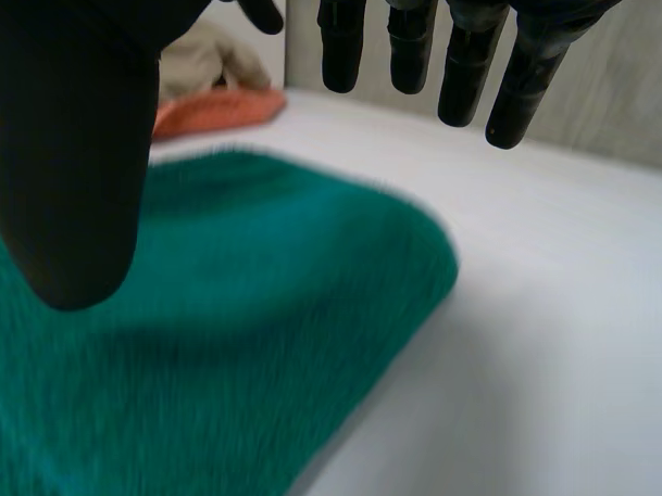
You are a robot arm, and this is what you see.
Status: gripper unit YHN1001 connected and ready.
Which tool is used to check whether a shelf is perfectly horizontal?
A spirit level
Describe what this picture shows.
A robot hand's black fingers hang above a white surface with a teal cloth in front and orange and beige fabric items behind it.
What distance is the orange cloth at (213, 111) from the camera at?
~0.497 m
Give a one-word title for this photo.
Fabrics
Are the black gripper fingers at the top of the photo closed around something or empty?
The gripper fingers are empty.
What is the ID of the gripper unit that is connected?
The connected gripper unit's ID is YHN1001.
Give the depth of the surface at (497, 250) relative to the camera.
~0.287 m
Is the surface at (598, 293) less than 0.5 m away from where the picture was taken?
yes
